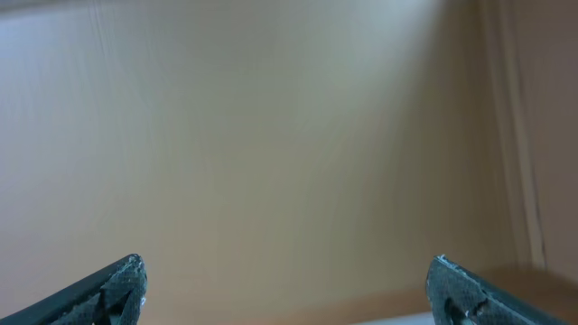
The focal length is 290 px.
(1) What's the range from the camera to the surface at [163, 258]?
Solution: About 64.4 cm from the camera.
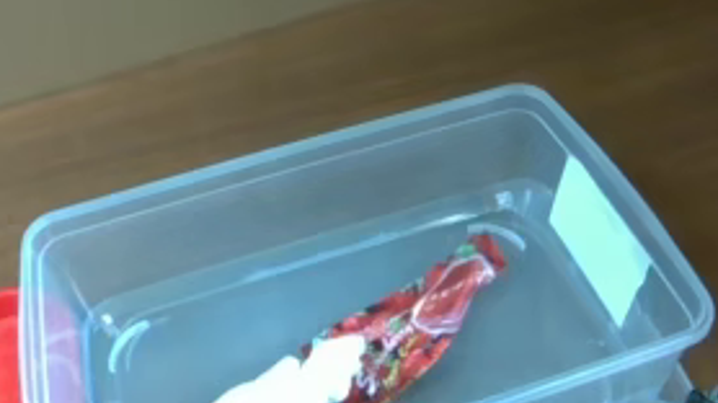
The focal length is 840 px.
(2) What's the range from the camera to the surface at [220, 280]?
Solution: About 53.6 cm from the camera.
